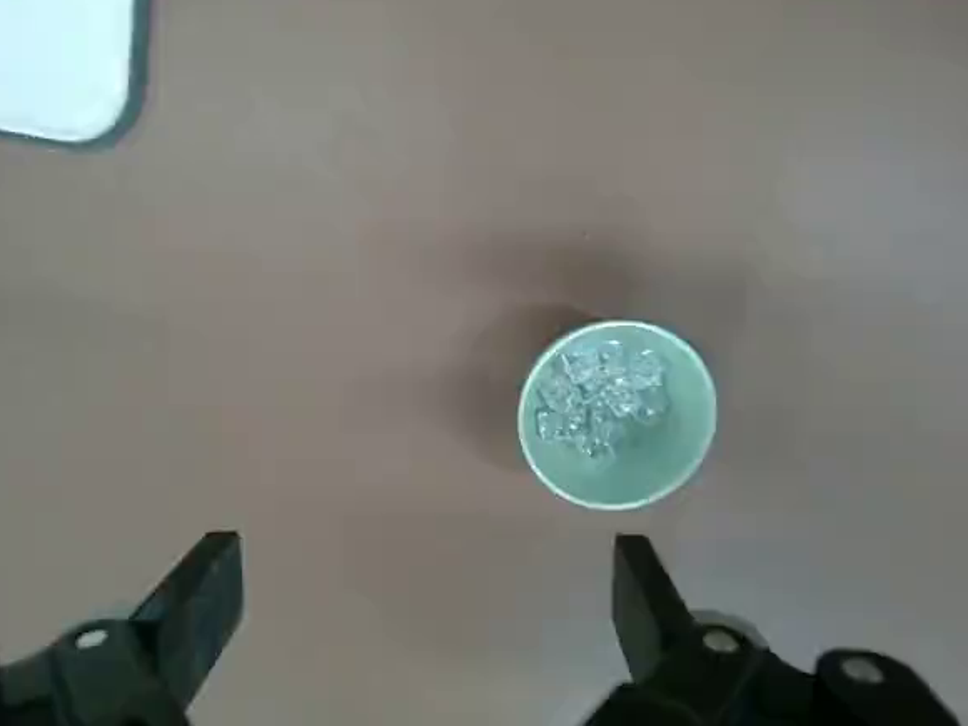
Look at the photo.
| Image-frame vertical shift to point the jaws at the white board at <29, 25> | Up. |
